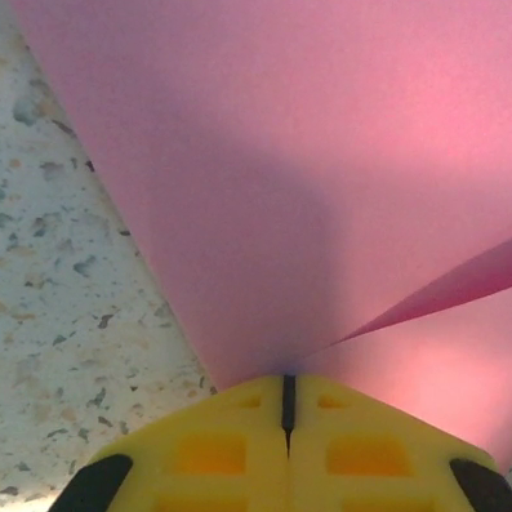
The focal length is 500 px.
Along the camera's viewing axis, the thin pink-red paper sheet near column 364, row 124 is 82 mm out.
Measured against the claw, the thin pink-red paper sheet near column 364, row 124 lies right.
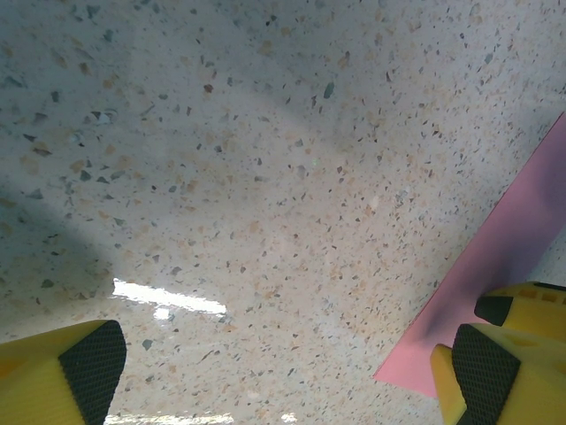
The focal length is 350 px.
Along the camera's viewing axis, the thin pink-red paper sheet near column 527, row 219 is 225 mm out.
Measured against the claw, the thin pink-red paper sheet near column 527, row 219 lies right.
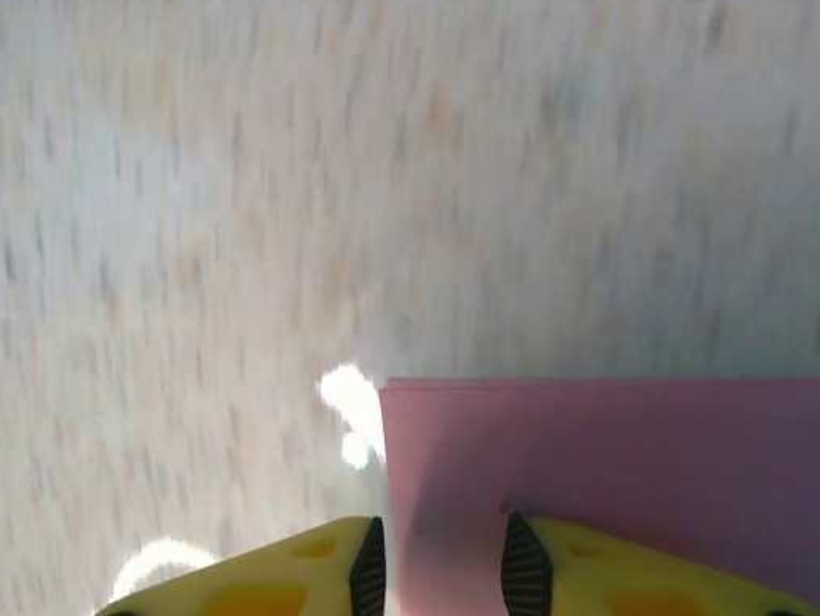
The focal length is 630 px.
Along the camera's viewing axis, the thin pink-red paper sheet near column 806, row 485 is 79 mm out.
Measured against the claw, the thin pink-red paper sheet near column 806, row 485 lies right.
